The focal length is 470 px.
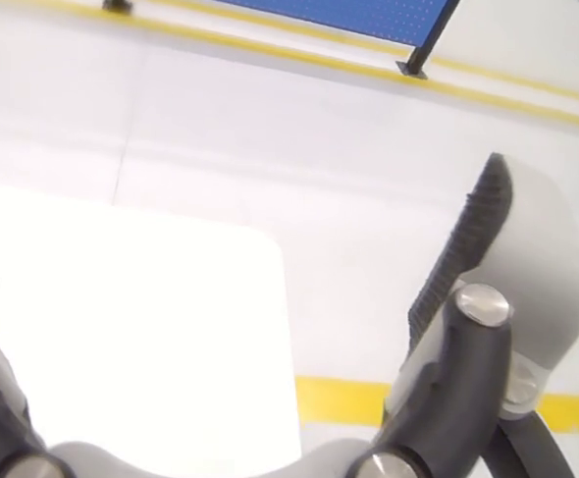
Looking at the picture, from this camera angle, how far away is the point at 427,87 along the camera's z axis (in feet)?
7.086

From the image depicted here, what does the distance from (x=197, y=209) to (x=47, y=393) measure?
101.0 centimetres

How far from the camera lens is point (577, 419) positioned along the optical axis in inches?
51.93

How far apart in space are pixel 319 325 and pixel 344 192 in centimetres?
50.6

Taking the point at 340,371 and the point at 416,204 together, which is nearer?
the point at 340,371

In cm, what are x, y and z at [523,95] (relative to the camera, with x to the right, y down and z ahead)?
(118.0, -72.2, 244.3)

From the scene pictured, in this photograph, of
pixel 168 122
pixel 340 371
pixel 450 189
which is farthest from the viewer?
pixel 450 189

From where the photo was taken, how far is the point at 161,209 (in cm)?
128.0

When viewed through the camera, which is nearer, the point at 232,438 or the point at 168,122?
the point at 232,438

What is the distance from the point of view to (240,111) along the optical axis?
1650 millimetres

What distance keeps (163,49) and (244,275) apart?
1.557 m

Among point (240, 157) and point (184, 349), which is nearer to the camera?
point (184, 349)

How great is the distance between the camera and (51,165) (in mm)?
1249

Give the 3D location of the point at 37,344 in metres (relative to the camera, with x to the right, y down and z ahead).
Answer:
(-0.192, 0.082, 0.352)

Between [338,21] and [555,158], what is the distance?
3.662 ft

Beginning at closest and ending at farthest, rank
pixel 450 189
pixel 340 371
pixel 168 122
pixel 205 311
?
pixel 205 311, pixel 340 371, pixel 168 122, pixel 450 189

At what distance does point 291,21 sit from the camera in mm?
2064

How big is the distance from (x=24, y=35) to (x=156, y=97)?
0.563 meters

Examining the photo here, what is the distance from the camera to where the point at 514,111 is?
89.35 inches

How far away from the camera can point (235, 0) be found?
1.951 m

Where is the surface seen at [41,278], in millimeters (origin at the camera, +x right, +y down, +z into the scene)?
(-209, 35, 383)

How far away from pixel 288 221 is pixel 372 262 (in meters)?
0.267

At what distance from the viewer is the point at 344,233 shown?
4.781ft
